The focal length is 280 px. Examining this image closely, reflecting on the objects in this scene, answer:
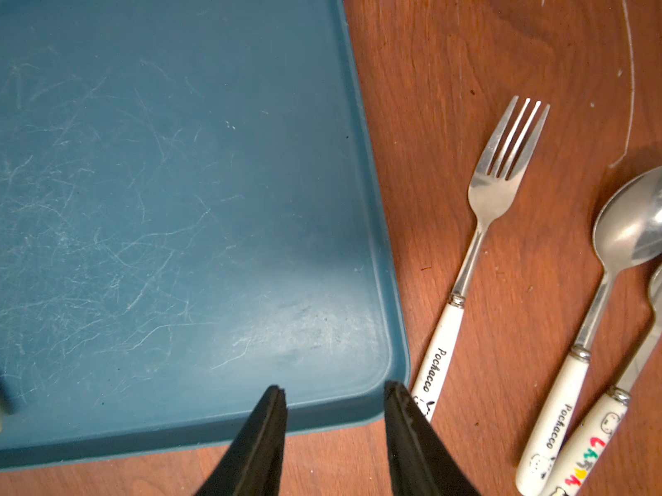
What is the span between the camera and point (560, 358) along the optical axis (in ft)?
0.496

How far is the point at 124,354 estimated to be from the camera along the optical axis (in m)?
0.178

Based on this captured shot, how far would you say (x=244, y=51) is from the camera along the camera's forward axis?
5.71 inches

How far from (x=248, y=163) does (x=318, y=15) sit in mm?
78

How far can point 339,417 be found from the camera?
0.161 meters

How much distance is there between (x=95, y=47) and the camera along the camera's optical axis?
0.152m

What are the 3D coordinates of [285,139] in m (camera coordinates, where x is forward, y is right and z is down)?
(0.149, -0.024, -0.054)

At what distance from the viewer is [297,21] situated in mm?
141

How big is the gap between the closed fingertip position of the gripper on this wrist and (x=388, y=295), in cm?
6.9

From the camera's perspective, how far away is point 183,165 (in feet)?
0.513

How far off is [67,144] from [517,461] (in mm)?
313

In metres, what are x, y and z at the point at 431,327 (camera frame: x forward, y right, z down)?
(0.158, 0.058, 0.042)

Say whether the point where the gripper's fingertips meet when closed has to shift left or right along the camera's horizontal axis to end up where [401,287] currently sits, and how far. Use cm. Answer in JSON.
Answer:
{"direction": "right", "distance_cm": 3.6}

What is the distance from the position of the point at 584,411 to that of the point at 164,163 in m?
0.269

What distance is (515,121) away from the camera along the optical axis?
135mm

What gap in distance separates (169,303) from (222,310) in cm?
3.2

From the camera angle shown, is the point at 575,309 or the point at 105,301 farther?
the point at 105,301

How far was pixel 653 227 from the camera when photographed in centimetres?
12.3

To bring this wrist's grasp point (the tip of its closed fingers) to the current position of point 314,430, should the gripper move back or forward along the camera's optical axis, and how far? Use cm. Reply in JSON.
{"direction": "forward", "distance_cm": 6.6}

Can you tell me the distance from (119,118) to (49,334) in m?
0.134

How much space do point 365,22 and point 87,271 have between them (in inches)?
8.03

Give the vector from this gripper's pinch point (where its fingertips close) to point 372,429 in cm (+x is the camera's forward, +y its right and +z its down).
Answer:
(7.6, 2.2, 5.5)

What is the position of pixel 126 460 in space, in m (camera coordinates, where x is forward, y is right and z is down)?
(0.194, -0.137, 0.133)

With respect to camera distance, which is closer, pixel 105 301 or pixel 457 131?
pixel 457 131
